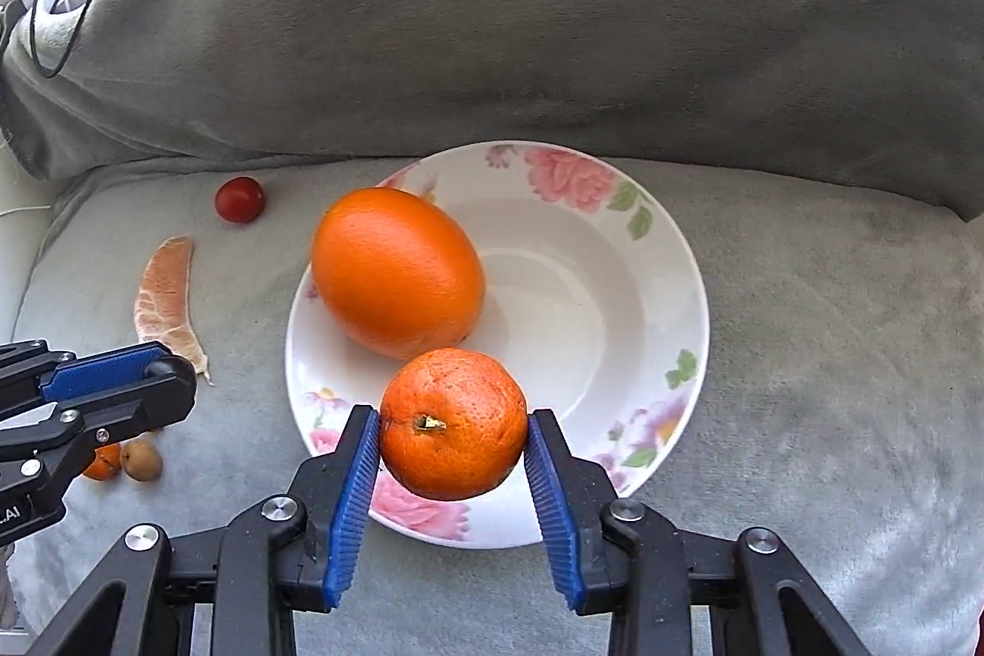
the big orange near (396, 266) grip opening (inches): 2.8
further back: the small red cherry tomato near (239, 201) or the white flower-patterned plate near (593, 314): small red cherry tomato
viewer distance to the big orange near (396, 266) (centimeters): 16.6
